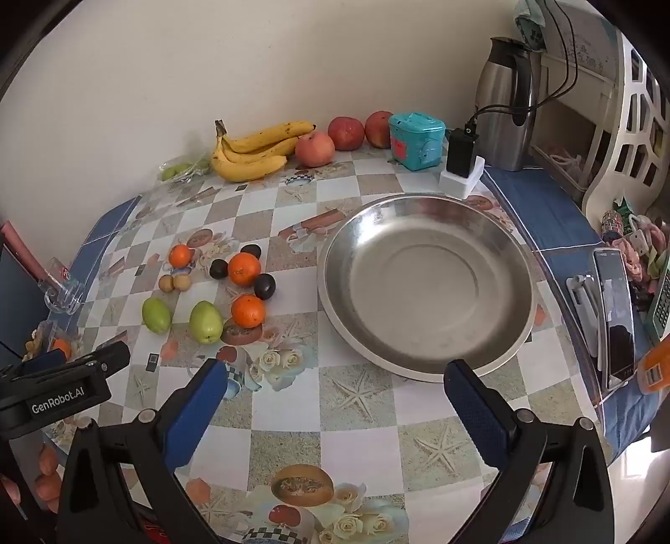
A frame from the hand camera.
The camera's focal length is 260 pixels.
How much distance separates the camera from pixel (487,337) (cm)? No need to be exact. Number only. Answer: 22
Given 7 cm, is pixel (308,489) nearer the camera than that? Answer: No
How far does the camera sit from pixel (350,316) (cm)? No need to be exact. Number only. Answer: 25
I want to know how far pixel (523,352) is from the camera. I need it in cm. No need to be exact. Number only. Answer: 20
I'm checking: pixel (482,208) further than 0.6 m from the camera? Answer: No
